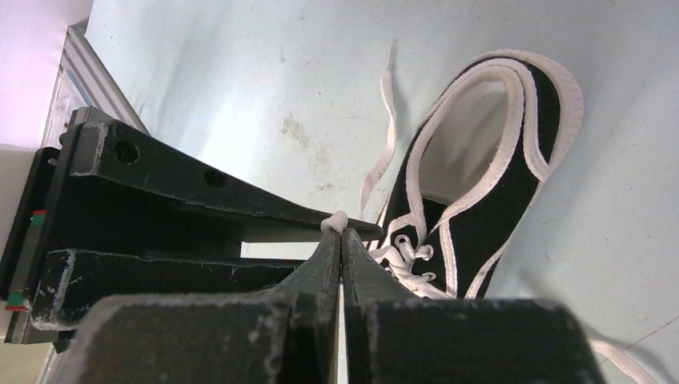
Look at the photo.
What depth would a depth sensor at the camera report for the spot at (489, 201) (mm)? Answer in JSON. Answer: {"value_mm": 172}
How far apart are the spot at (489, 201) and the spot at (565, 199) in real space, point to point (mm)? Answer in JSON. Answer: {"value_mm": 74}
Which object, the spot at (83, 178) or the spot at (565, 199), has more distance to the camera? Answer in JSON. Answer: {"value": "spot at (565, 199)"}
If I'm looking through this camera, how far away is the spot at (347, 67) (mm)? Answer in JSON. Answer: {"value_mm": 279}
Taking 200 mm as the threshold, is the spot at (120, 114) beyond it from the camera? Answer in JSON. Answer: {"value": true}
